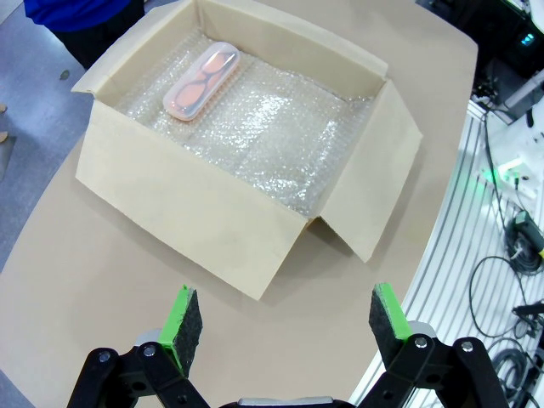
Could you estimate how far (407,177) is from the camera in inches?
18.88

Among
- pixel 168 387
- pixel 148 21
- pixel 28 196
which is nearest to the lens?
pixel 168 387

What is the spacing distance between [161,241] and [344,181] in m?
0.266

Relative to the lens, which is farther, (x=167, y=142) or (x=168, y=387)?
(x=167, y=142)

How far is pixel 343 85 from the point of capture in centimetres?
47.1

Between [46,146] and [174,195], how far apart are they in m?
1.622

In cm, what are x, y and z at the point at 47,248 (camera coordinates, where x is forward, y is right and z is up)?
(40.3, -36.3, -6.5)

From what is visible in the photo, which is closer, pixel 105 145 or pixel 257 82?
pixel 105 145

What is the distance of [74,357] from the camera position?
0.365 meters

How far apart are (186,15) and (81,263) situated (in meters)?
0.444

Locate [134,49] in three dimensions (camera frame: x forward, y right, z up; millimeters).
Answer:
(403, -213, 247)

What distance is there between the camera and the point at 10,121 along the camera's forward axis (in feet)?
4.730

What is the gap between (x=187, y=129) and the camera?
463mm

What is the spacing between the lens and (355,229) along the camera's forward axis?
1.231 ft

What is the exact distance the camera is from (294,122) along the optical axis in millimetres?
481

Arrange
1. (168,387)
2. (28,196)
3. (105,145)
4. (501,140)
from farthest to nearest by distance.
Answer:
(28,196), (501,140), (105,145), (168,387)

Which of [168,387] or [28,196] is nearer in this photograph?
[168,387]

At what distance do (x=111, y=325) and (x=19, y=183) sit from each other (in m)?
1.595

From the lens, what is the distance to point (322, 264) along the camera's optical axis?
1.420 feet

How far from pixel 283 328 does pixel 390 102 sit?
0.354 metres

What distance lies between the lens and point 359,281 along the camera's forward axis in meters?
0.430

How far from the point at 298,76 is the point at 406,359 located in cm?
49.6

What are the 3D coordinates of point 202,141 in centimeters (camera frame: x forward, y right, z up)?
(45.9, -10.6, 10.3)
